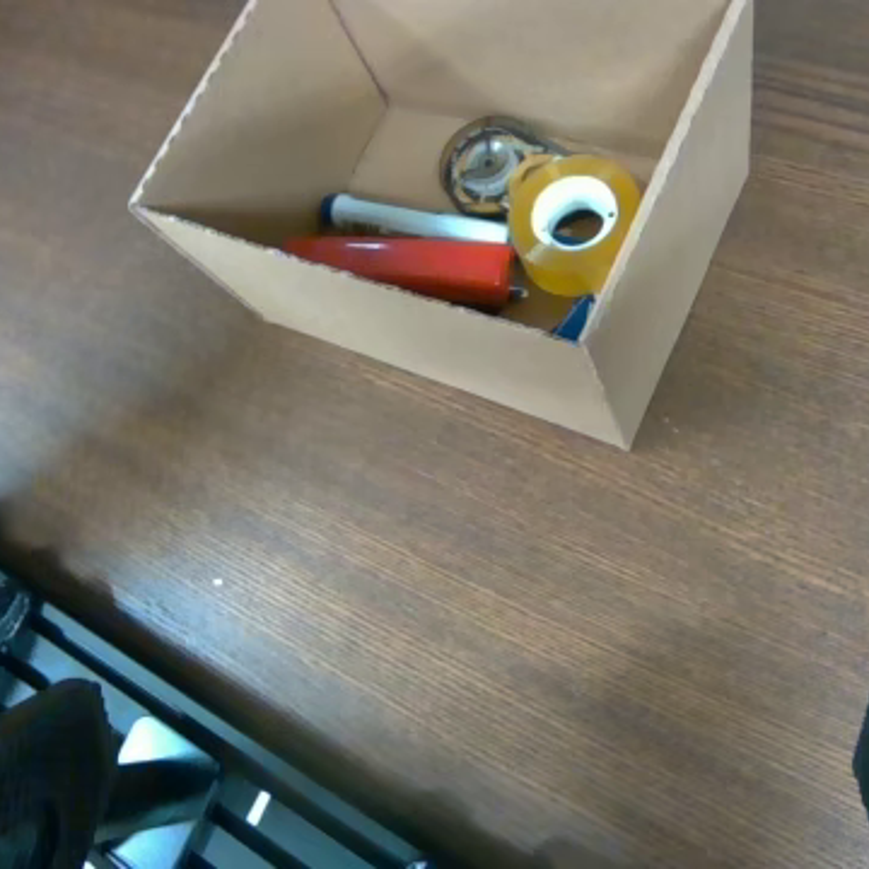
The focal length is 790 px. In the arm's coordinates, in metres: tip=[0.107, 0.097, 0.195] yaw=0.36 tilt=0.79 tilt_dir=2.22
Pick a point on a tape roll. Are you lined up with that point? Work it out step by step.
Tape roll: pixel (573, 191)
Spot straight below the gripper: (648, 701)
Offset right in the image ≈ -0.016 m
Offset up in the image ≈ 0.197 m
Image right, in the arm's axes = (cos(yaw), sin(yaw)) = (cos(0.36), sin(0.36)) = (0.936, 0.352)
Image up, in the arm's axes = (-sin(yaw), cos(yaw)) = (-0.352, 0.936)
Move = offset right * image right + offset up * image up = -0.016 * (0.936, 0.352) + 0.197 * (-0.352, 0.936) = (-0.084, 0.179) m
Target = tip + move = (0.107, 0.097) + (-0.084, 0.179) = (0.023, 0.276) m
Distance to move = sqrt((-0.084)^2 + 0.179^2) = 0.198 m
Lined up (within 0.02 m)? 0.198 >= 0.02, so no
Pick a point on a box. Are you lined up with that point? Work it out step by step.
Box: pixel (346, 80)
Spot straight below the gripper: (648, 701)
Offset right in the image ≈ -0.120 m
Offset up in the image ≈ 0.276 m
Image right, in the arm's axes = (cos(yaw), sin(yaw)) = (cos(0.36), sin(0.36)) = (0.936, 0.352)
Image up, in the arm's axes = (-sin(yaw), cos(yaw)) = (-0.352, 0.936)
Move = offset right * image right + offset up * image up = -0.120 * (0.936, 0.352) + 0.276 * (-0.352, 0.936) = (-0.209, 0.216) m
Target = tip + move = (0.107, 0.097) + (-0.209, 0.216) = (-0.102, 0.313) m
Distance to move = sqrt((-0.209)^2 + 0.216^2) = 0.301 m
Lined up (within 0.02 m)? 0.301 >= 0.02, so no
